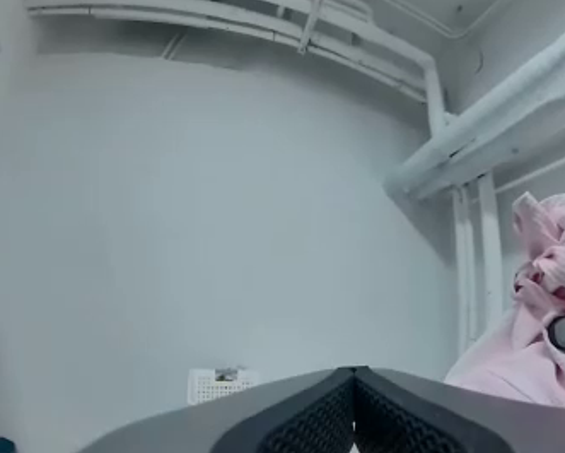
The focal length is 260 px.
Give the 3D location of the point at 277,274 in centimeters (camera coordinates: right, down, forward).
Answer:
(-3.0, 24.0, 130.5)

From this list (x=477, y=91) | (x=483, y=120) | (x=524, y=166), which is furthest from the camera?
(x=477, y=91)

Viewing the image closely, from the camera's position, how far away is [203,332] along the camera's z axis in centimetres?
117.2

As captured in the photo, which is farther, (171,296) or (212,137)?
(212,137)

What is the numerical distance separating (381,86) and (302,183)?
117.6cm

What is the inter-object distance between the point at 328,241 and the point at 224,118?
0.942 metres

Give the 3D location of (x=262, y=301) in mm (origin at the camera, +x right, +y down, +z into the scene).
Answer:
(-108, 365, 1254)

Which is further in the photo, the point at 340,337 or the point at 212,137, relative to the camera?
the point at 212,137

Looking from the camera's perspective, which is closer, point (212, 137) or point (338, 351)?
point (338, 351)

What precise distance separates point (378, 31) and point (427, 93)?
474 millimetres

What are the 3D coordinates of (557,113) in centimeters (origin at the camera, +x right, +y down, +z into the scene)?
(102.1, -47.6, 59.6)

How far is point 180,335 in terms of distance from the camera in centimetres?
115.1

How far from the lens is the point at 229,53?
165.9 cm

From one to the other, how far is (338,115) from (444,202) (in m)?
1.002

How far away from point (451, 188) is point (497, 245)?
1.571ft

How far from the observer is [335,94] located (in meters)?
1.719

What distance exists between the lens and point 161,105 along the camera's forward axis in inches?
57.64

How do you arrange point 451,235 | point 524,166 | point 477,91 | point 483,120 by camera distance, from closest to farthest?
point 483,120 → point 524,166 → point 477,91 → point 451,235

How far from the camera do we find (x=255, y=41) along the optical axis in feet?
5.691

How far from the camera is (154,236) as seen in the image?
1.262 m

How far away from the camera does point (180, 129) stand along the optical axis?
1442 millimetres

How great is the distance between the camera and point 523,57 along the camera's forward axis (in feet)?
2.898

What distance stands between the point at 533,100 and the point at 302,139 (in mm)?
1227
